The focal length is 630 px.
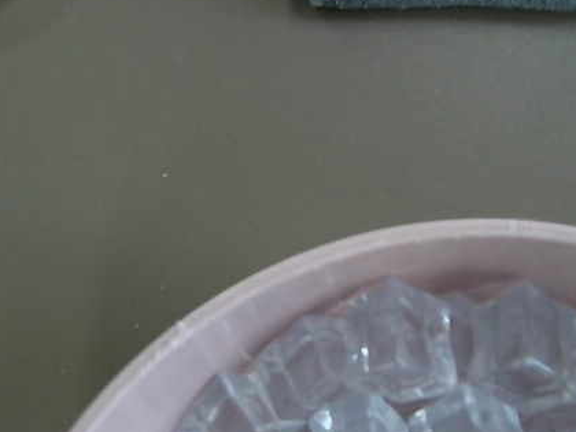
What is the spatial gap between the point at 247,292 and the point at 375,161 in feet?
0.39

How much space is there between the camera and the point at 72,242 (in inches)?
9.00

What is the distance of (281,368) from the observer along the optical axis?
0.16m

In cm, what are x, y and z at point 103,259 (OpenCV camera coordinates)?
(-6.6, 1.6, 22.7)

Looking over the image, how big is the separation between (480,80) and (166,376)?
0.16 metres

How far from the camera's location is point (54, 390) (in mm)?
221

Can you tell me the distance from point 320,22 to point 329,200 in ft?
0.22

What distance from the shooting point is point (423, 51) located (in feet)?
0.77

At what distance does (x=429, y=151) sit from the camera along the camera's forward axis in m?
0.23

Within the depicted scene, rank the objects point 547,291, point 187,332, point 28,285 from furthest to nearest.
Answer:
point 28,285, point 547,291, point 187,332

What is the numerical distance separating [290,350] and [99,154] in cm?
11.4

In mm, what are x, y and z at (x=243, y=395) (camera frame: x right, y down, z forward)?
(-11, 46, 163)

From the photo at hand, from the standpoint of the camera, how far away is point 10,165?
0.23 meters

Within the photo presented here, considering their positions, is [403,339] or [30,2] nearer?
[403,339]

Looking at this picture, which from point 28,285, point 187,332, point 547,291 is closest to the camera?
point 187,332

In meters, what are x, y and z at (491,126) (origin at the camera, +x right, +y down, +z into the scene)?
(0.074, -0.032, 0.228)

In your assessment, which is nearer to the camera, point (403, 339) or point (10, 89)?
point (403, 339)

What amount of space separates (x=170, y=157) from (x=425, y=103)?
0.10 m

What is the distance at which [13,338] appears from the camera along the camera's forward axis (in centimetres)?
22.5

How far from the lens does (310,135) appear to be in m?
0.23

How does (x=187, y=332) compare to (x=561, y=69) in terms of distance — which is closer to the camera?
(x=187, y=332)

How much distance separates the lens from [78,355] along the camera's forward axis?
0.22 metres

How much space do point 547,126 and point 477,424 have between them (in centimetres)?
12.2
